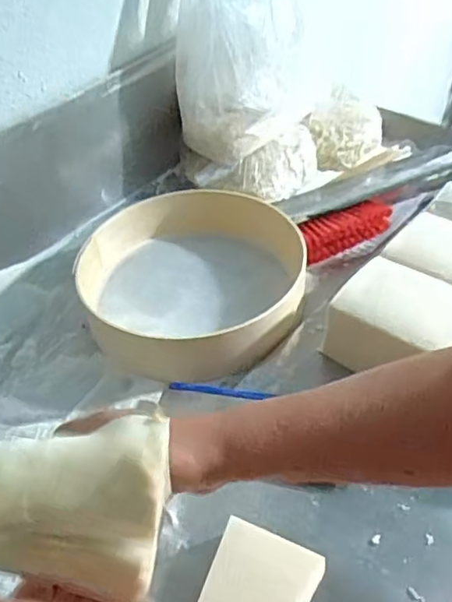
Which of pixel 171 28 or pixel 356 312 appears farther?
pixel 171 28

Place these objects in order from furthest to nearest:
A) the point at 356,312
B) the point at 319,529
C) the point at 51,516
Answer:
1. the point at 356,312
2. the point at 319,529
3. the point at 51,516

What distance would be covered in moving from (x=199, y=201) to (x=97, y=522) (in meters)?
0.60

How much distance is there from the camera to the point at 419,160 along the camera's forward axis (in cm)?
99.2

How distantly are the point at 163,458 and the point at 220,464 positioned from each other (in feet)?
0.13

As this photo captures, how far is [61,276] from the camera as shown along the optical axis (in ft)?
2.76

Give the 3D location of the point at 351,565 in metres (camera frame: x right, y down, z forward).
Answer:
(0.112, 0.237, 0.516)

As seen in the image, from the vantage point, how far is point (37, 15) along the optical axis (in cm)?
76.0

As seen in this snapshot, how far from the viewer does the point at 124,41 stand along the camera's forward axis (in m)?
0.86

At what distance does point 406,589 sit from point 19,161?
0.68 metres

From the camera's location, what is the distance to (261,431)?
0.36m

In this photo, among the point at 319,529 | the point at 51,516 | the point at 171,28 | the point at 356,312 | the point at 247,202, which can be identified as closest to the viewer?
the point at 51,516

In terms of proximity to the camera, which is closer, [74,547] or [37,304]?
[74,547]

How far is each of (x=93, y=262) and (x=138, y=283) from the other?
0.220 feet

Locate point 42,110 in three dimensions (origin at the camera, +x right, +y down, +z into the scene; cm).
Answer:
(-24.7, -25.4, 80.7)

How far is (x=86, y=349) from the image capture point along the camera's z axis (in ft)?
2.39

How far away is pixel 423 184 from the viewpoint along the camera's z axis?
3.082ft

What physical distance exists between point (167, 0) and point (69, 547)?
82.9cm

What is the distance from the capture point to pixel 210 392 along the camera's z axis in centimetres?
65.6

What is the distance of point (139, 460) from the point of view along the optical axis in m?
0.33

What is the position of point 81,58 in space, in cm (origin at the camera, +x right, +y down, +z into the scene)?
(-19.7, -32.9, 82.2)

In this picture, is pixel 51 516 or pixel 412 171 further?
pixel 412 171

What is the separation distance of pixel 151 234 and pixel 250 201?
15.0 cm
